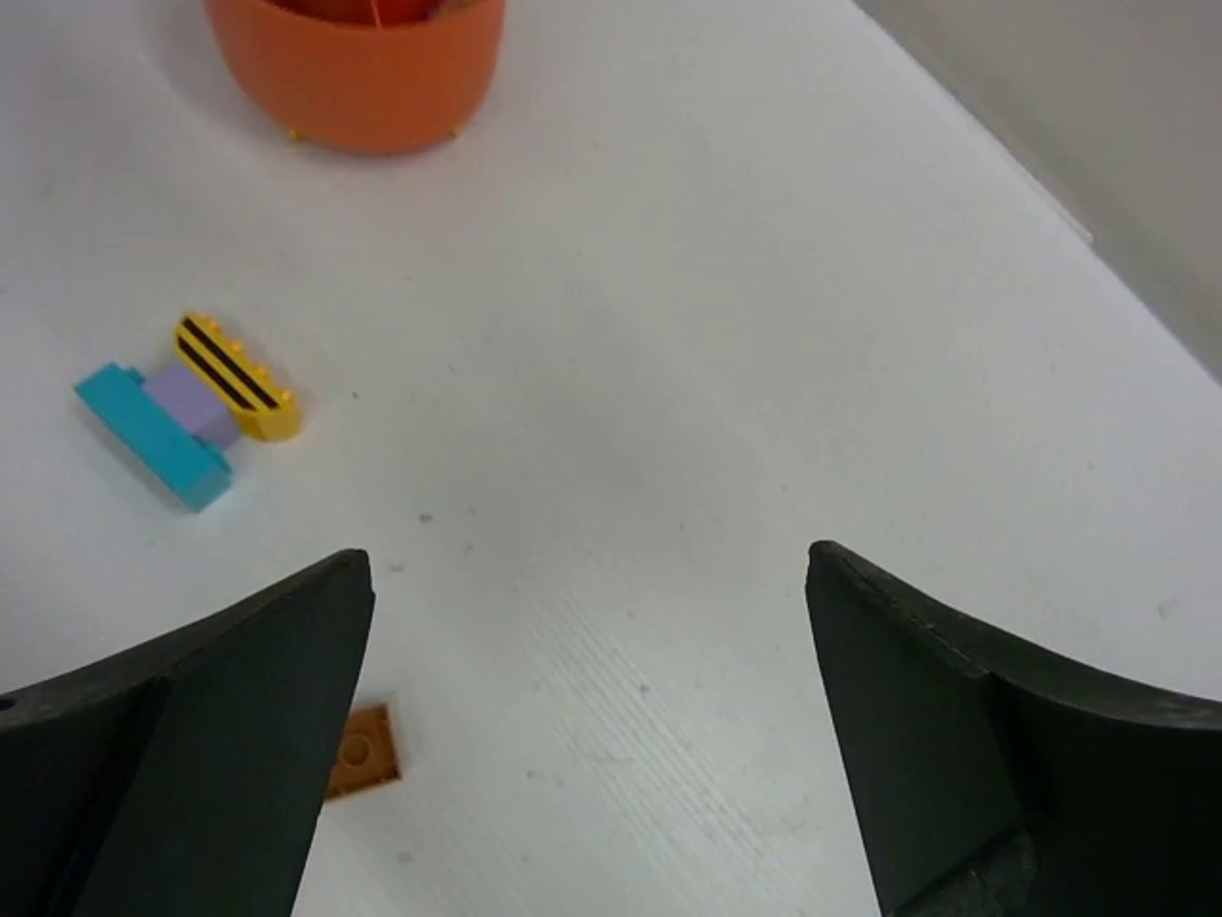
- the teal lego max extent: 0.069 meters
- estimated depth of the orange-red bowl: 0.351 meters
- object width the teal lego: 0.019 meters
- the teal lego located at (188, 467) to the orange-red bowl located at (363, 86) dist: 0.192 meters
